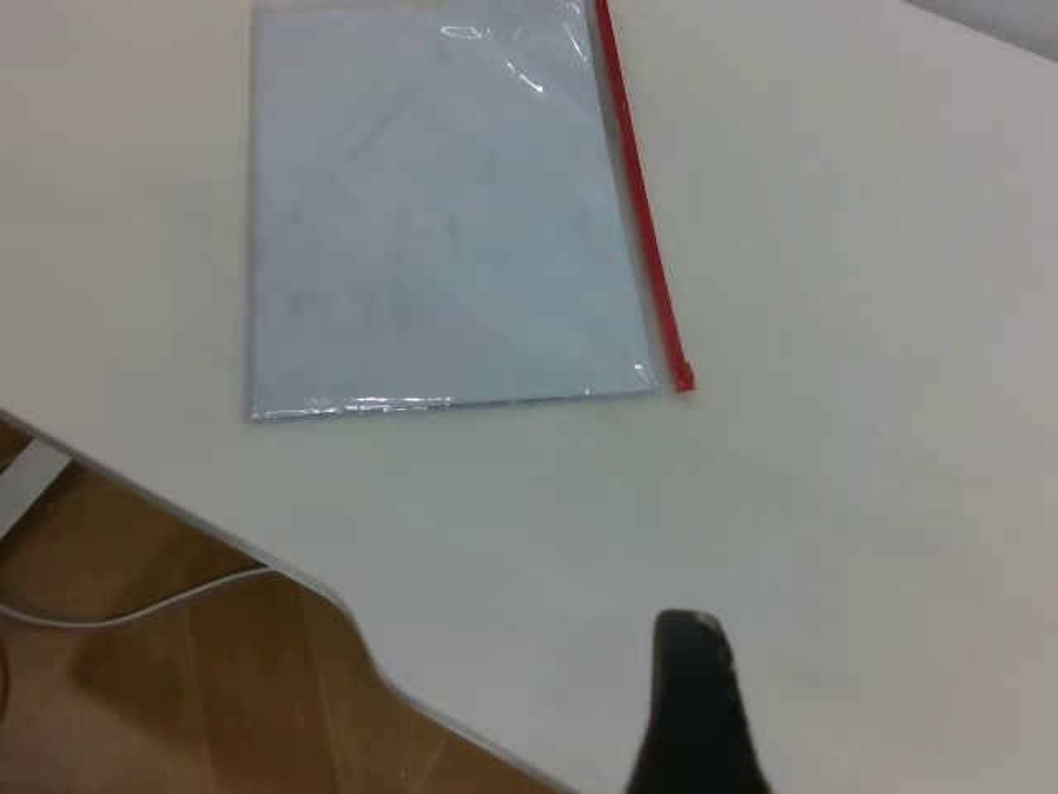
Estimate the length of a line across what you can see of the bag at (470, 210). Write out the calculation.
Real span: about 22.1 cm
Endpoints: (252, 210), (627, 210)
Span in pixels = 627 - 252 = 375 px
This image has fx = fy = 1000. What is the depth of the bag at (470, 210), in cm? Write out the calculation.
Depth = focal length * real span / span in pixels = 1000 * 22.1 / 375 = 58.9 cm
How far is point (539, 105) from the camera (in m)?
0.644
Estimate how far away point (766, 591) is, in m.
0.493
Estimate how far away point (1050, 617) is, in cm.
49.6
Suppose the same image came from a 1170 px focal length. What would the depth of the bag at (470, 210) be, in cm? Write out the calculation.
Depth = focal length * real span / span in pixels = 1170 * 22.1 / 375 = 69.0 cm
